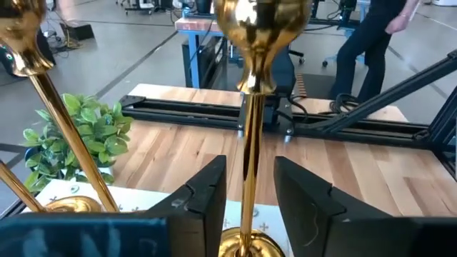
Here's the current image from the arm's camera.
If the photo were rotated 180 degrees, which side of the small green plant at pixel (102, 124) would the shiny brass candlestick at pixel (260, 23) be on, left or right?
left
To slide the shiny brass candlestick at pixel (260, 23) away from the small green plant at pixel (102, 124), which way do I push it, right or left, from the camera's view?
right
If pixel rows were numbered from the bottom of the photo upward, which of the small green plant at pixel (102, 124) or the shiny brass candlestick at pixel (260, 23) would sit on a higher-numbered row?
the shiny brass candlestick
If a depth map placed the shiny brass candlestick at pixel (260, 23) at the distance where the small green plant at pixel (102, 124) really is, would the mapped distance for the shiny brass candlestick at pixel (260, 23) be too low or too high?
too high
